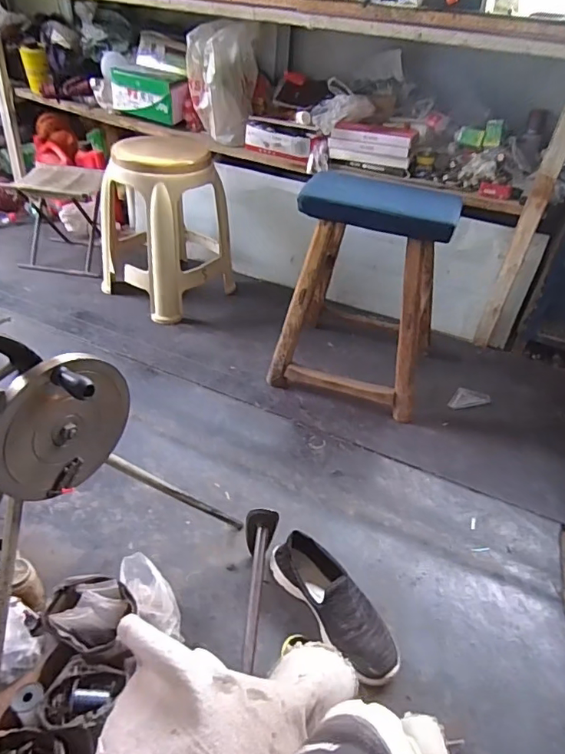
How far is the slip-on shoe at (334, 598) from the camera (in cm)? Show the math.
Edge pixels: (284, 542), (392, 679)
Actual span across the line of sight ≈ 29.2 cm
Span in pixels = √((392 − 284)² + (679 − 542)²) = 174 px
Focal length ≈ 500 px
Distance = focal length × actual span / span in pixels = 500 × 29.2 / 174 = 83.9 cm
